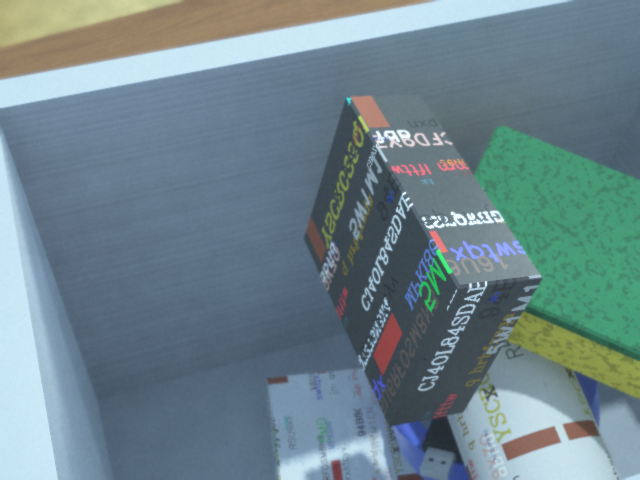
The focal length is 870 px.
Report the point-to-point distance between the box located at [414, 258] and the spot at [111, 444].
approximately 24.9 centimetres
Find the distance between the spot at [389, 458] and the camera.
approximately 41.7 centimetres
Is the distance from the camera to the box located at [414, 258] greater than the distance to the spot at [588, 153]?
no
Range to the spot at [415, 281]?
approximately 26.3 centimetres
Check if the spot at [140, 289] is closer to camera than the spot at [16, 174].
no
